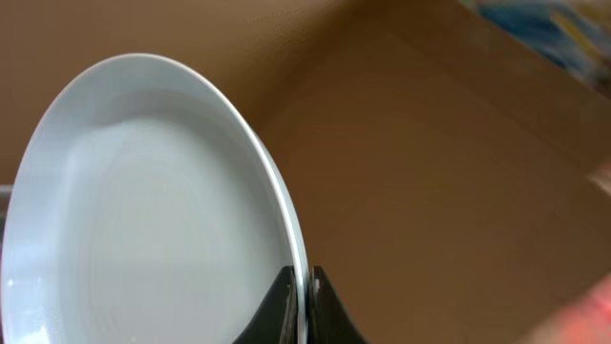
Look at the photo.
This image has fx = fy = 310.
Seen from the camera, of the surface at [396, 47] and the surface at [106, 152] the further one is the surface at [396, 47].
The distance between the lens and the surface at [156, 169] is 15.6 cm.
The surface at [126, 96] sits 14.2 cm from the camera.
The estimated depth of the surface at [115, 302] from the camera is 15.6 cm.
